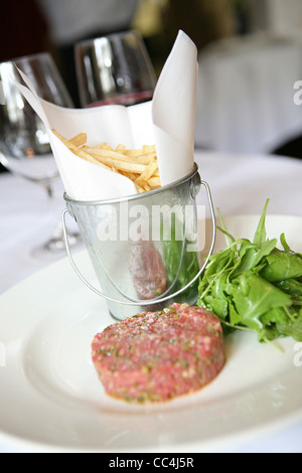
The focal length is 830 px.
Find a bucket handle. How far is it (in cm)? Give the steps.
Pixel: (147, 301)
Endpoints: (81, 279), (213, 245)
Span in pixels = √((213 − 81)² + (279 − 245)²) = 136 px
True span ≈ 9.6 cm
Distance = focal length × true span / span in pixels = 830 × 9.6 / 136 = 58.6 cm
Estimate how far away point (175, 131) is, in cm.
55.7
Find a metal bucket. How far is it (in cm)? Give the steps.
Pixel: (143, 246)
Endpoints: (87, 284), (211, 201)
Span in pixels = √((211 − 87)² + (284 − 201)²) = 149 px
True span ≈ 10.4 cm
Distance = focal length × true span / span in pixels = 830 × 10.4 / 149 = 57.9 cm
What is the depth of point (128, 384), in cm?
48.9
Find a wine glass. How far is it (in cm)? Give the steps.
Pixel: (114, 69)
Endpoints: (76, 66), (154, 72)
Span in pixels = √((154 − 76)² + (72 − 66)²) = 78 px
True span ≈ 8.6 cm
Distance = focal length × true span / span in pixels = 830 × 8.6 / 78 = 91.5 cm
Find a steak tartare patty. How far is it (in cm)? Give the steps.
Pixel: (159, 353)
Endpoints: (96, 368), (221, 338)
Span in pixels = √((221 − 96)² + (368 − 338)²) = 129 px
True span ≈ 7.7 cm
Distance = focal length × true span / span in pixels = 830 × 7.7 / 129 = 49.5 cm
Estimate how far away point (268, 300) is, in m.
0.514
